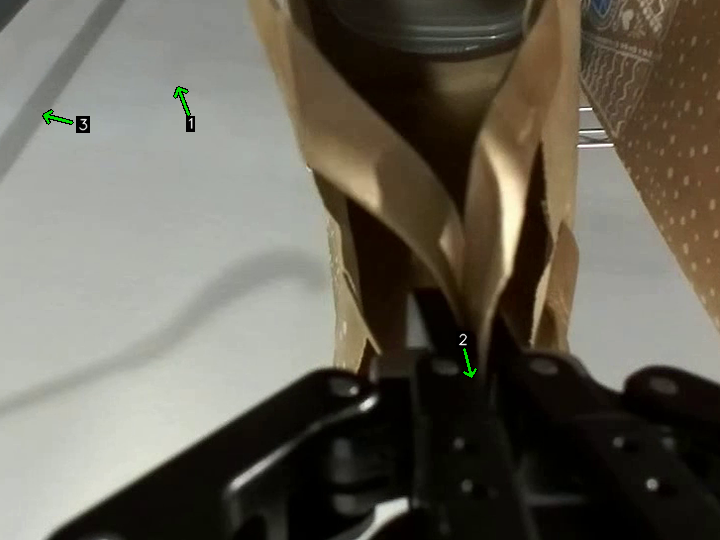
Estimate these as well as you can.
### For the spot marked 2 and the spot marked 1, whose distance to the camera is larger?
The spot marked 1

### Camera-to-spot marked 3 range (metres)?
Approx. 0.823 m

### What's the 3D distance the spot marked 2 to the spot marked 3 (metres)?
Approx. 0.817 m

